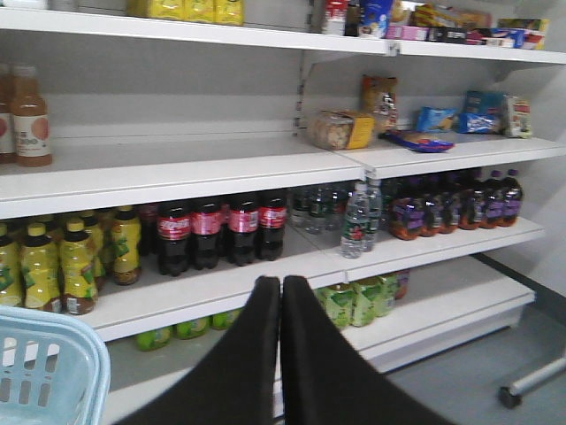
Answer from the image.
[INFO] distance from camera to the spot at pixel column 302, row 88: 4 ft.
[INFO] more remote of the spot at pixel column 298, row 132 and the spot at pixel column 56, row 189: The spot at pixel column 298, row 132.
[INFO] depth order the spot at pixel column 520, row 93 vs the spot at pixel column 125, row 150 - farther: The spot at pixel column 520, row 93.
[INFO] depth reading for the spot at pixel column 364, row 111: 5 ft.
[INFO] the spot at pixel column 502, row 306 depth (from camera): 5 ft.
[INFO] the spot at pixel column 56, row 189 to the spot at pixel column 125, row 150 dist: 1 ft.
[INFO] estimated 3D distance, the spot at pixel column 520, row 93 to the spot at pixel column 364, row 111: 3 ft.
